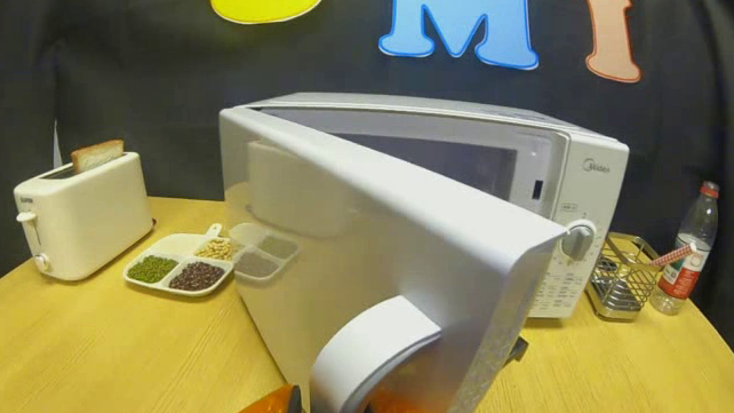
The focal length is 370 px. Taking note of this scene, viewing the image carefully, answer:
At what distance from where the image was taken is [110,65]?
69.3cm

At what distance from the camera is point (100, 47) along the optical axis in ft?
2.194

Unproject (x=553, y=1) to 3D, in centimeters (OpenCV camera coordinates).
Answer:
(42.0, -52.0, 62.3)

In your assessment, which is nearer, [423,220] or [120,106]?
[423,220]

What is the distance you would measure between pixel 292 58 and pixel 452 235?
2.462 ft

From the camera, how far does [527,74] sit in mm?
697

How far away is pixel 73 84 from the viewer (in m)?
0.685

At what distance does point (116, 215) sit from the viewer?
1.570ft

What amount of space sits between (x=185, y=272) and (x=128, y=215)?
169 mm

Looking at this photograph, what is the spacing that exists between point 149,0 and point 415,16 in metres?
0.615

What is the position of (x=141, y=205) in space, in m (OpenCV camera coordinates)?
(-0.373, -0.010, 0.544)

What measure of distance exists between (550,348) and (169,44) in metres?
0.953

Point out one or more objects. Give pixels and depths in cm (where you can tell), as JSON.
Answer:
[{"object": "wooden table", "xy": [65, 387], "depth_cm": 23.5}, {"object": "microwave door", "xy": [384, 262]}, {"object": "white toaster", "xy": [81, 215], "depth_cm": 40.2}, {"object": "plastic bottle", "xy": [691, 265]}, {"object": "wire basket", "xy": [623, 278]}]

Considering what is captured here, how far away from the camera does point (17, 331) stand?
0.287m

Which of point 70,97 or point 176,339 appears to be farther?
point 70,97

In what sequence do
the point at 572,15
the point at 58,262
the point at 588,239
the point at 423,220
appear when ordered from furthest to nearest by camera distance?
the point at 572,15
the point at 58,262
the point at 588,239
the point at 423,220

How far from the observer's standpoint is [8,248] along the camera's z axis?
0.576 meters

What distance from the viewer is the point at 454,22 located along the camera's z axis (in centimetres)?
67.5
